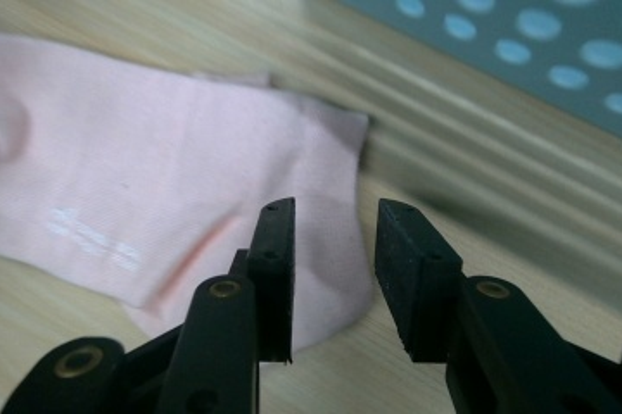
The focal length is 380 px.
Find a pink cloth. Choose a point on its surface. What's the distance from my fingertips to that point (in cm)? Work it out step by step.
Where the fingertips would meet: at (333, 228), depth ≈ 11.2 cm
Pink cloth: at (116, 161), depth ≈ 14.2 cm
Forward = object depth − fingertip depth = 14.2 − 11.2 = 3.0 cm
Right of the fingertips ≈ -8.0 cm
Down from the fingertips ≈ -2.4 cm
Straight-line distance = √(forward² + right² + down²) = √(3.0² + (-8.0)² + (-2.4)²) = 8.9 cm
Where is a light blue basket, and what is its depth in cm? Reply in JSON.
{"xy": [579, 50], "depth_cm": 8.2}
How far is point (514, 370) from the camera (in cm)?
5.1
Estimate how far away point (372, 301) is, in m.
0.126
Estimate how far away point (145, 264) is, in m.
0.140
